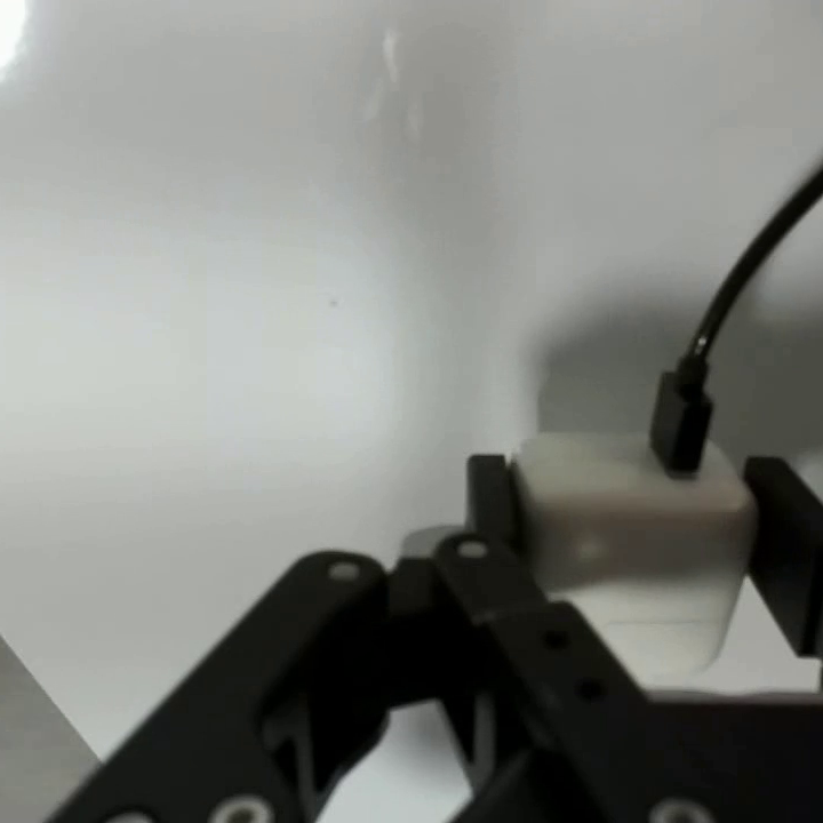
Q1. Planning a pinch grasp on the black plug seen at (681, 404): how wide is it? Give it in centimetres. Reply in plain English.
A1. Width-wise, the black plug seen at (681, 404) comes in at 1.1 cm.

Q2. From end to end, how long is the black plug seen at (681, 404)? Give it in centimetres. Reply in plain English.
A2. Taking its longest dimension, the black plug seen at (681, 404) measures about 2.2 cm.

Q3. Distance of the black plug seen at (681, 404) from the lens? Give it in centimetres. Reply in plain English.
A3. Seen from the camera, the black plug seen at (681, 404) lies at a depth of 14.9 cm.

